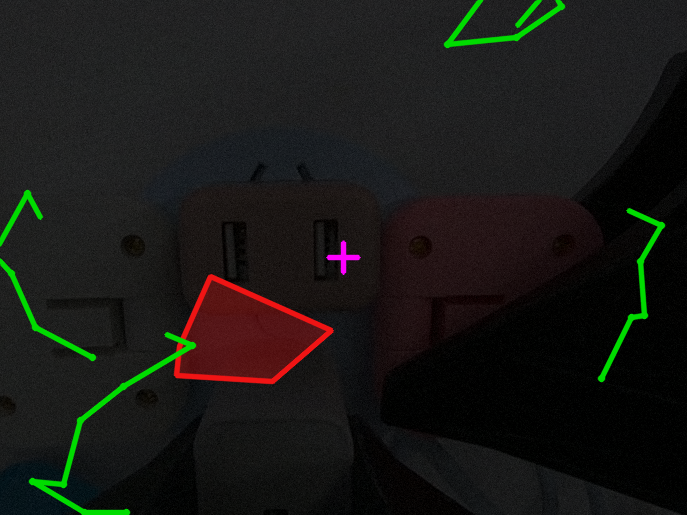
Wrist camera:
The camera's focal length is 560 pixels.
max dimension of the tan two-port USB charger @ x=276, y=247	4.1 centimeters.
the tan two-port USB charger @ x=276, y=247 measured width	2.7 centimeters.
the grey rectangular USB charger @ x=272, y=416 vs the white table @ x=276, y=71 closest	The grey rectangular USB charger.
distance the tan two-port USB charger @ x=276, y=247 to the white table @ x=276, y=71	21.1 centimeters.
